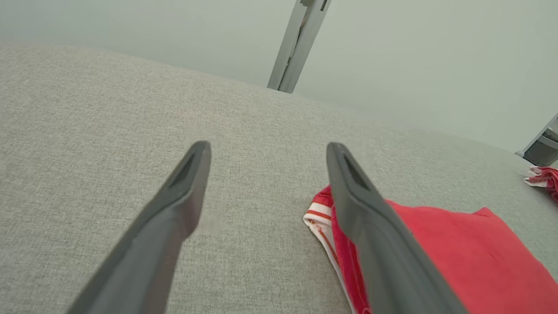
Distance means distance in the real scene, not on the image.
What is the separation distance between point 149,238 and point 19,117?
0.26 metres

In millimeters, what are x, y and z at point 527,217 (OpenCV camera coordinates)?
(328, 80, 394)

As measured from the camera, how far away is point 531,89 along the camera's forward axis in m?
0.93

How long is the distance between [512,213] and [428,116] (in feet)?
1.95

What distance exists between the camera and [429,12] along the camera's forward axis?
0.71 meters

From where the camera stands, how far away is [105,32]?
60.4 centimetres

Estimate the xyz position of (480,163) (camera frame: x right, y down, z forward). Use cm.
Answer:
(33.3, 1.0, 49.3)

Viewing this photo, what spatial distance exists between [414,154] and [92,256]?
0.40 metres

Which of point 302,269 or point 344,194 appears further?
point 302,269

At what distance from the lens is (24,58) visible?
0.31 meters

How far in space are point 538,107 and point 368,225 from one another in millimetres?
1272

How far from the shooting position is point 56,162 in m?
0.21

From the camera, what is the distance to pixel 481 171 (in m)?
0.46

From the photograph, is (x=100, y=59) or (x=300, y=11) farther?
(x=300, y=11)

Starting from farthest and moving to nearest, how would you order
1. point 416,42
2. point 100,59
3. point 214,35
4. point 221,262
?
1. point 416,42
2. point 214,35
3. point 100,59
4. point 221,262

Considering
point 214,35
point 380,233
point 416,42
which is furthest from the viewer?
point 416,42

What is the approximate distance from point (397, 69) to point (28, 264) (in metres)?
0.86

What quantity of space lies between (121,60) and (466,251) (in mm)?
447

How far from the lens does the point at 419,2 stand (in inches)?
27.36

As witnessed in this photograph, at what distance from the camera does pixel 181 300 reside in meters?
0.18

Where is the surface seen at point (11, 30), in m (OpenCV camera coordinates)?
(-0.590, -0.278, 0.561)

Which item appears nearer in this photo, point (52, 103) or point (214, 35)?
point (52, 103)

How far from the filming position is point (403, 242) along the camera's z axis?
0.231 feet
